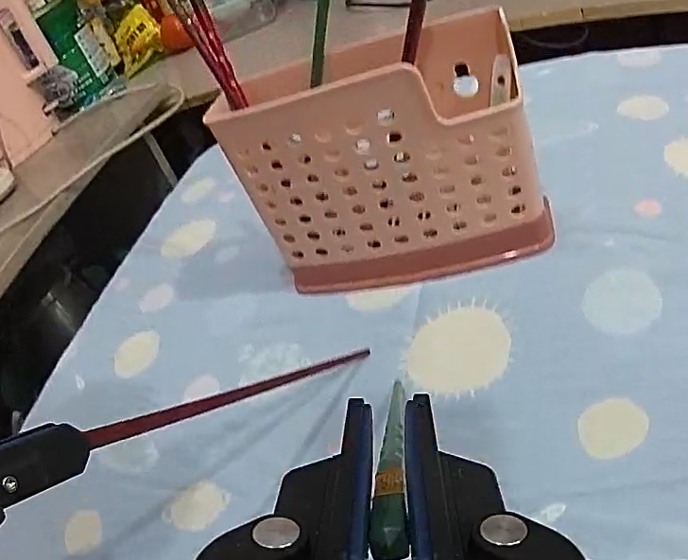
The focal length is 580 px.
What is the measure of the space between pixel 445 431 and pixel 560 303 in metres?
0.102

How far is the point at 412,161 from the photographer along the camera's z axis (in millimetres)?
329

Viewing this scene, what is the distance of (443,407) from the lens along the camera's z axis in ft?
1.003

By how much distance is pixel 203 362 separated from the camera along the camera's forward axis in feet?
1.337

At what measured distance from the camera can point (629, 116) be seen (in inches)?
17.13

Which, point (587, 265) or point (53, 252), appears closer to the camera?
point (587, 265)

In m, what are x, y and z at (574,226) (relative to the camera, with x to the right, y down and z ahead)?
(0.151, -0.035, 0.364)

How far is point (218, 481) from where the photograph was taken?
0.324 metres

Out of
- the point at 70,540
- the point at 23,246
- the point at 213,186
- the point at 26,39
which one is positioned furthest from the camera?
the point at 26,39

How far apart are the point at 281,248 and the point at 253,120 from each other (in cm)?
10.3

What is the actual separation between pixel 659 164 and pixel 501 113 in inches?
6.34

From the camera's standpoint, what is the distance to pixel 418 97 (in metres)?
0.301

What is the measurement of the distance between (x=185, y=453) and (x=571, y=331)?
24.3 cm

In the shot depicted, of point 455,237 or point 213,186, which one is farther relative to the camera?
point 213,186

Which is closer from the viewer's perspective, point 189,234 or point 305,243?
point 305,243

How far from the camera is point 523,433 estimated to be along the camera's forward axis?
0.899 feet

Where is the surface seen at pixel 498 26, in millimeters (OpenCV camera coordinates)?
(90, -152, 318)

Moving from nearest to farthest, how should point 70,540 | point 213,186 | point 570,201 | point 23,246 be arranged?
point 70,540, point 570,201, point 23,246, point 213,186

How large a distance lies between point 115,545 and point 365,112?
0.967 feet

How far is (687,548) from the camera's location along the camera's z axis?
0.648 ft

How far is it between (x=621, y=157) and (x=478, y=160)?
0.151 m

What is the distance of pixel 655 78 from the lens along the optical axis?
466 mm

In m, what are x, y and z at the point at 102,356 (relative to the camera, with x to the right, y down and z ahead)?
(-0.203, 0.064, 0.461)
